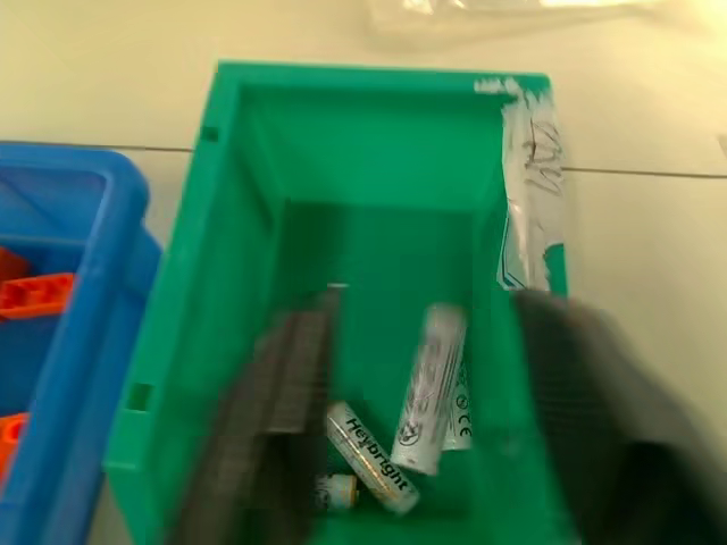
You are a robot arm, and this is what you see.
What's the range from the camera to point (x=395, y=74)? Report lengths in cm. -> 19 centimeters
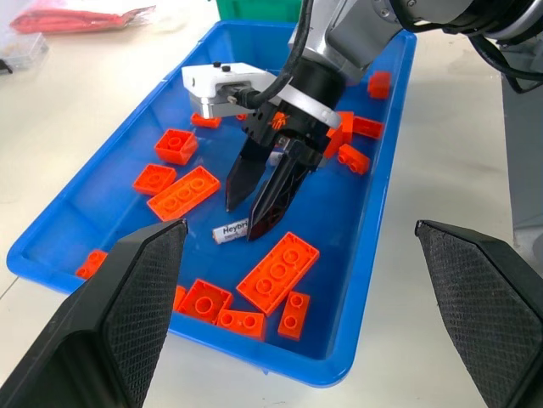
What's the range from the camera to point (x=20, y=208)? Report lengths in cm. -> 31 centimeters
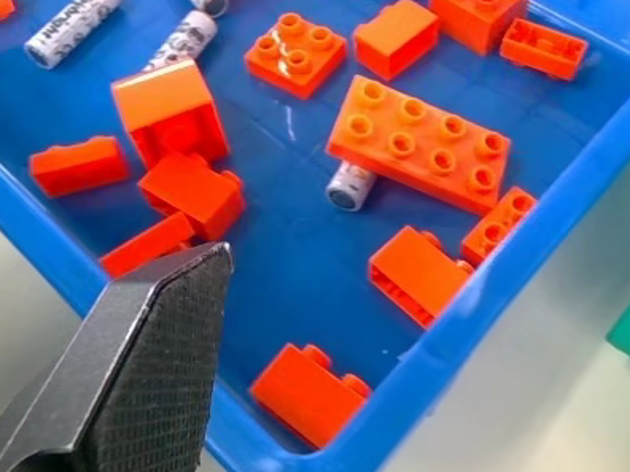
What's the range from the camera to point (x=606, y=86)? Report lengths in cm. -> 24 centimeters
